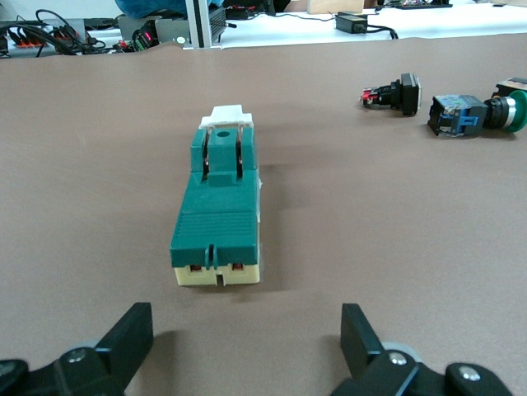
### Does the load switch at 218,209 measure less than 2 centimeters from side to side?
no

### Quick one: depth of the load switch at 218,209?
17.8 centimeters

